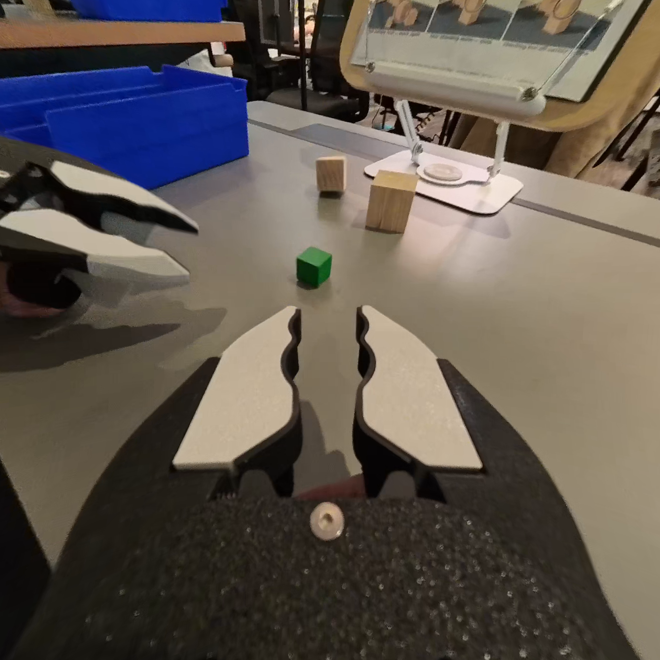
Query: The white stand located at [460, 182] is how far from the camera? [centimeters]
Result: About 43.7cm from the camera.
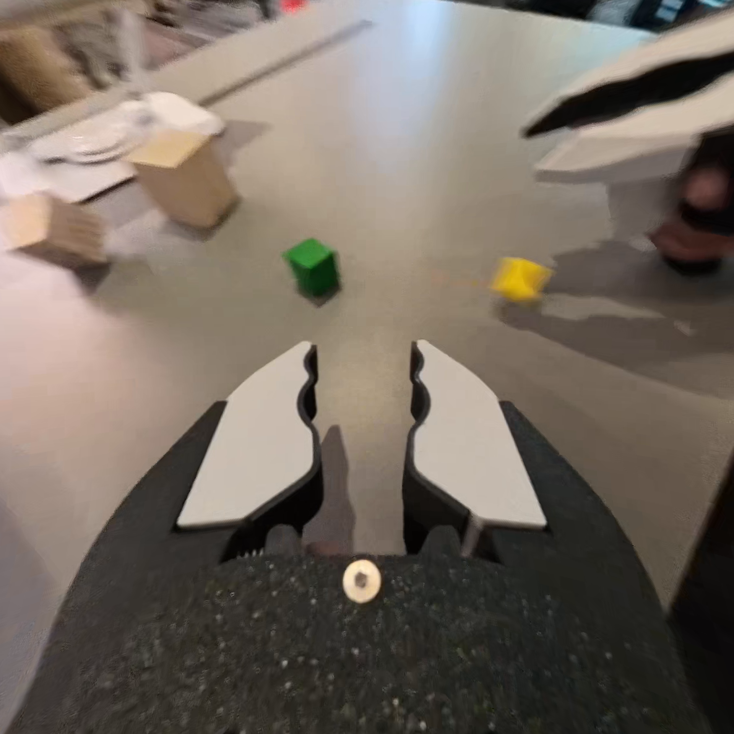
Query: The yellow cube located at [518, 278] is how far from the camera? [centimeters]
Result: About 18.5cm from the camera.
